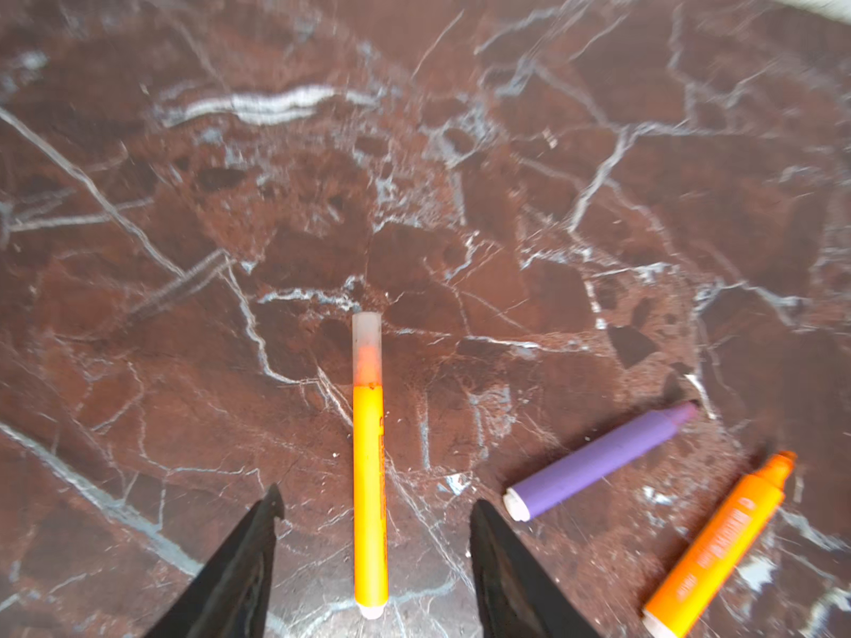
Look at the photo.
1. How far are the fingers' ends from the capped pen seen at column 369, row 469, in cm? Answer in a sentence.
The distance from the fingertips to the capped pen seen at column 369, row 469 is 8.1 cm.
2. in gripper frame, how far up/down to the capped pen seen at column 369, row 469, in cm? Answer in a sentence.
The up/down move of the end effector in its own frame that lines it up with the capped pen seen at column 369, row 469 is 5.1 cm down.
